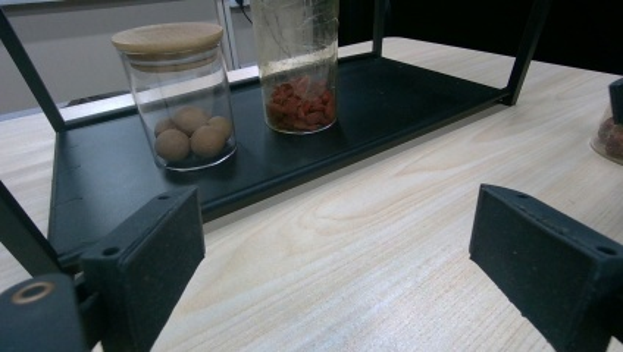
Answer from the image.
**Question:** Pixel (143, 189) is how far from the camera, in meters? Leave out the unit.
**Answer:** 0.210

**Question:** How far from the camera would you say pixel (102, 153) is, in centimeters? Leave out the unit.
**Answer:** 25.2

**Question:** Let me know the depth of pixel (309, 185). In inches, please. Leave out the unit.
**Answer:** 8.7

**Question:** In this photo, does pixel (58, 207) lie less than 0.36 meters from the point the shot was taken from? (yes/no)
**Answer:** Yes

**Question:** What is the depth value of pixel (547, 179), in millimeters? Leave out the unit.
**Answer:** 215

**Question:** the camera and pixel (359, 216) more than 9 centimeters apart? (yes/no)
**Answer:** Yes

